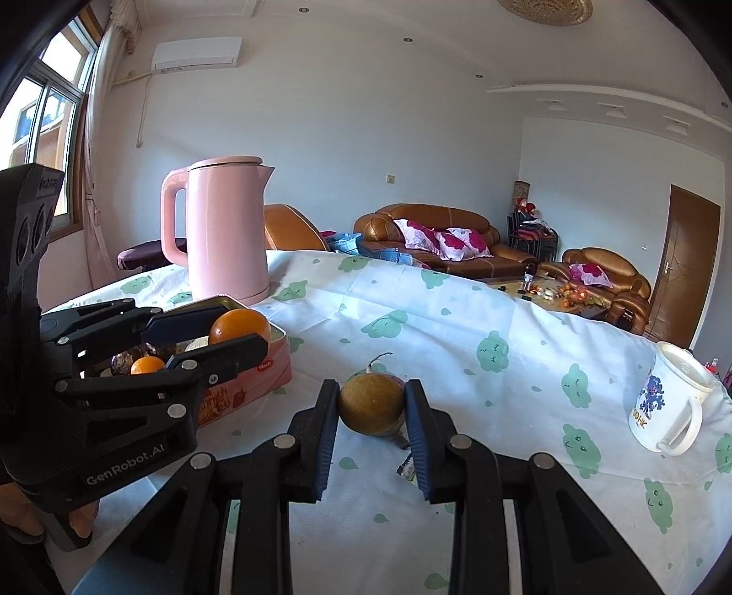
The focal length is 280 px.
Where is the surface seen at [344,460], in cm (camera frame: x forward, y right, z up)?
(18.2, -1.8, -10.4)

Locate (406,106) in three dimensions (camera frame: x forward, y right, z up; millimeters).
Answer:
(2485, 412, 2323)

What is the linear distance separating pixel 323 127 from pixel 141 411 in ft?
9.269

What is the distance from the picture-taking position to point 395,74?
2.243m

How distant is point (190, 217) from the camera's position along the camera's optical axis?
13.80 inches

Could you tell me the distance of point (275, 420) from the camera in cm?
21.1

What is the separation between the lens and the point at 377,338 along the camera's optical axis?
1.153 ft

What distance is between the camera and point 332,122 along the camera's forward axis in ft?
7.299

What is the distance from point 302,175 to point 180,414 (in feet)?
8.750

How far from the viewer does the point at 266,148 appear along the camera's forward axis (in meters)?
2.053

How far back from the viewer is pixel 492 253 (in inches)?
122.02

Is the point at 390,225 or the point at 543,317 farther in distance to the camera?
the point at 390,225

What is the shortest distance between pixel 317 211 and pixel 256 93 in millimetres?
1336

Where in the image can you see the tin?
(274, 336)

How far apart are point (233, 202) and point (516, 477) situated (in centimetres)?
42.0

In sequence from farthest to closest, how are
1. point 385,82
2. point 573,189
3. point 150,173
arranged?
1. point 573,189
2. point 385,82
3. point 150,173

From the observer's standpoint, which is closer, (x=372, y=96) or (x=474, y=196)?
(x=372, y=96)

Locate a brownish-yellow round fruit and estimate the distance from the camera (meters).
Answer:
(369, 409), 0.104 meters

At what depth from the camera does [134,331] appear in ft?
0.377
